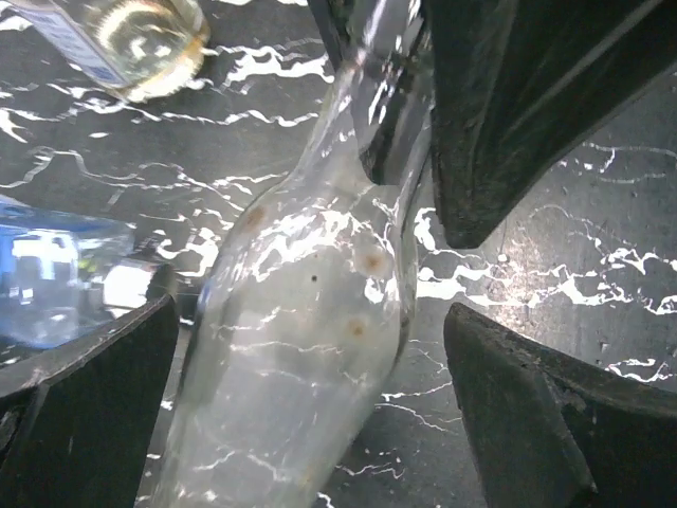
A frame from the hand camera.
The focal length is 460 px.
Q1. If a robot used the silver-capped bottle near 131,41's position as its estimate of where the blue bottle near 1,269 is, which way would that estimate be off in the image, left or right?
A1. right

Q2. When pixel columns are numbered from the right, which object has the smaller column index, the silver-capped bottle near 131,41 or the blue bottle near 1,269?
A2. the silver-capped bottle

Q3. If this photo were printed on thin paper and viewed from the back against a light, which side would the white label near 57,29 be on, left or right?
A3. right

Q4. Does the white label near 57,29 come before or after the image centre in a right-to-left scan?
A4. after

